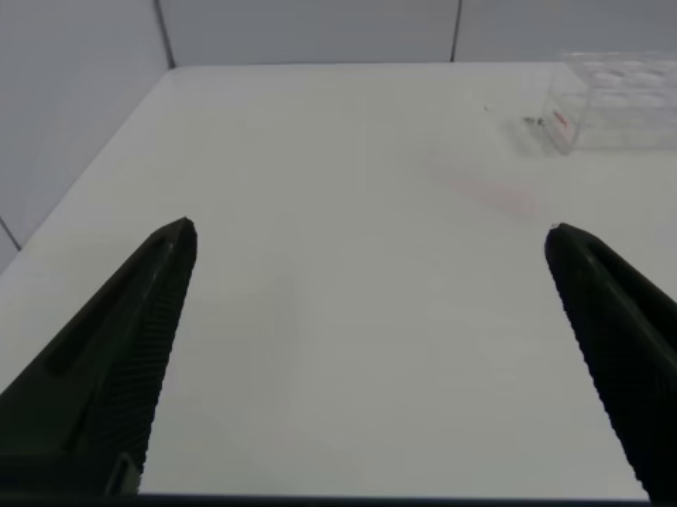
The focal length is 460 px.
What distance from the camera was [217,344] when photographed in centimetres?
28.1

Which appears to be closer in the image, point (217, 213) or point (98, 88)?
point (217, 213)

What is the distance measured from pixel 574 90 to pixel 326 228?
1.097 ft

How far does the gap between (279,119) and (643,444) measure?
46.9cm

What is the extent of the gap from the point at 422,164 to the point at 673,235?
8.18 inches

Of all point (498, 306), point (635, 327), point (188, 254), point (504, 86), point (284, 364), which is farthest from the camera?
point (504, 86)

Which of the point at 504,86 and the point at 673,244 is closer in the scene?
the point at 673,244

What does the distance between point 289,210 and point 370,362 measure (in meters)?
0.158

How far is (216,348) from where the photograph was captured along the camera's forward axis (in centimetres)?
27.8

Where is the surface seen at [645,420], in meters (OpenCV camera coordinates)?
(0.054, 0.030, 0.081)

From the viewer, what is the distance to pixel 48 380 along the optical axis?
69 mm

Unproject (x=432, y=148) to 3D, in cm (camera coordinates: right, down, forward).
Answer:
(9.2, -10.3, 45.0)

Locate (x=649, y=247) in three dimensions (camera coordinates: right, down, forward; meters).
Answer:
(0.234, -0.005, 0.345)

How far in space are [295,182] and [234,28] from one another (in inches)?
11.93

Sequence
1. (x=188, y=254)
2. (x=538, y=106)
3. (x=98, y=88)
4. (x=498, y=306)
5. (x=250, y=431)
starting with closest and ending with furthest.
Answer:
1. (x=188, y=254)
2. (x=250, y=431)
3. (x=498, y=306)
4. (x=98, y=88)
5. (x=538, y=106)

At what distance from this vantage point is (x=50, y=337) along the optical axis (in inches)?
11.15

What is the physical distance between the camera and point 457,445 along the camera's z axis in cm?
23.4

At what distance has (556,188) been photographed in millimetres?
401

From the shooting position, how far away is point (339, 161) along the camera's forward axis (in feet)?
1.422

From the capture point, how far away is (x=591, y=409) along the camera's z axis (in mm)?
249

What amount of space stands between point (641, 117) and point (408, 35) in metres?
0.291

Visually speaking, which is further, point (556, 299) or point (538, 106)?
point (538, 106)

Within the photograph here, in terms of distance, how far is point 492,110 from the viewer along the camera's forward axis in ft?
1.667
